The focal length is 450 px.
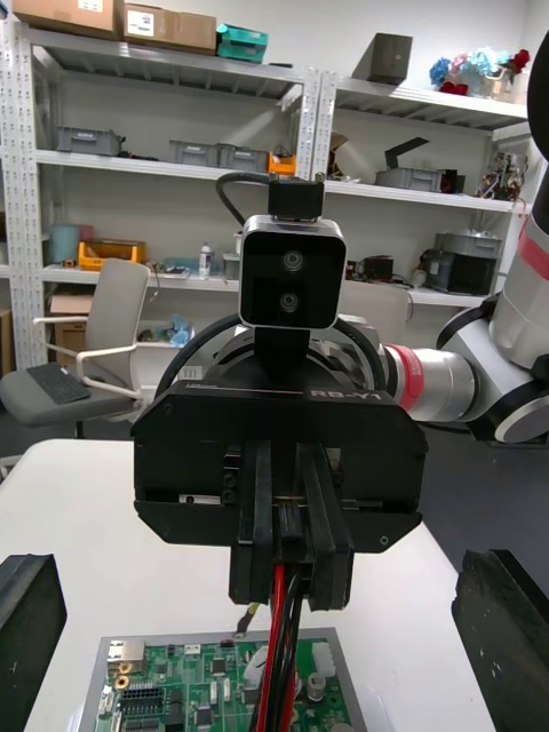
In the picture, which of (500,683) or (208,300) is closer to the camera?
(500,683)

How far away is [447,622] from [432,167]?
2.886 meters

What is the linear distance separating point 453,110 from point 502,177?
1.672ft

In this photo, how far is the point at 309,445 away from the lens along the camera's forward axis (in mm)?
171

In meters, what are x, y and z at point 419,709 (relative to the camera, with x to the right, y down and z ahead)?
(0.157, 0.367, 0.470)

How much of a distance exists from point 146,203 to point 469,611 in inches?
110.66

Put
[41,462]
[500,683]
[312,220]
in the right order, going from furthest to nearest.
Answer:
[41,462], [312,220], [500,683]

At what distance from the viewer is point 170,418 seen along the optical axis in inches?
6.77

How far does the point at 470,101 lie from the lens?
93.76 inches

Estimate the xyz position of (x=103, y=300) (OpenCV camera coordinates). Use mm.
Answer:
(-717, -275, 1923)

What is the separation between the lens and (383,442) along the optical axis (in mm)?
174

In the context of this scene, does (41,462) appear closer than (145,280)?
Yes

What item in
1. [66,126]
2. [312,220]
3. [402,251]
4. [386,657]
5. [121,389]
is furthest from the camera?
[402,251]

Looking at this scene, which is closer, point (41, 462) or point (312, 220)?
point (312, 220)

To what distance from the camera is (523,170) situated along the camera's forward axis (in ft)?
8.615

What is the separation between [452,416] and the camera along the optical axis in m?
0.395

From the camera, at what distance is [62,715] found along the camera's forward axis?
1.411 feet

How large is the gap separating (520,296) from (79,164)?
2349 mm

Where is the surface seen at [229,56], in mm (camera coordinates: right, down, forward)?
(-198, -1479, 2132)

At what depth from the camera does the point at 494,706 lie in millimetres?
89

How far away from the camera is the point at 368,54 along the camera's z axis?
214.4 cm

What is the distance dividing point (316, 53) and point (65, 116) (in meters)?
1.400

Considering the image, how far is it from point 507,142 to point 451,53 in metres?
0.648
